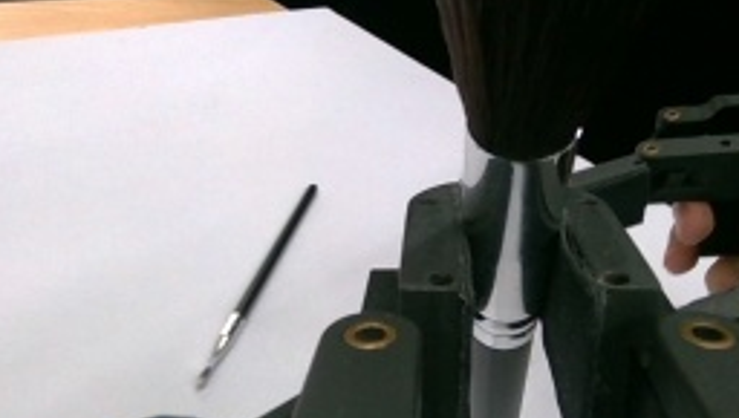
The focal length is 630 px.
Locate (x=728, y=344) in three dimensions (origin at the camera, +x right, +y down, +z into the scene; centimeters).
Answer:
(3.8, 1.4, 6.2)

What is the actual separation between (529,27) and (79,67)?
40.9 cm

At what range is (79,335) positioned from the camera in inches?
10.04

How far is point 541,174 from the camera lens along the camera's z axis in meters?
0.078

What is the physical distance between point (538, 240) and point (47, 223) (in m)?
0.272

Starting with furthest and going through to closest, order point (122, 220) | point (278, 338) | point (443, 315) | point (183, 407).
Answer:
1. point (122, 220)
2. point (278, 338)
3. point (183, 407)
4. point (443, 315)

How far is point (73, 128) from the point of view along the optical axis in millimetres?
362

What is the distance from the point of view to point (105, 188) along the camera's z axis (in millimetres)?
327

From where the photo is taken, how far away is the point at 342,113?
454 mm

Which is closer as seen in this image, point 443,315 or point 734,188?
point 443,315

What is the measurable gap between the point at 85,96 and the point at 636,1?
385 mm

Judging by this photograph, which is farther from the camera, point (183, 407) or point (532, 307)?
point (183, 407)

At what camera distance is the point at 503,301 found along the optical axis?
0.092 m

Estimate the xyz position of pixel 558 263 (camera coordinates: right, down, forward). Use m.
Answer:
(0.027, 0.008, 0.088)

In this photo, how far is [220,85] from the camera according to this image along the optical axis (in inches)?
17.50

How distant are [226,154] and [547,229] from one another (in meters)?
0.315

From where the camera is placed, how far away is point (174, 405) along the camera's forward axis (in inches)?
9.42
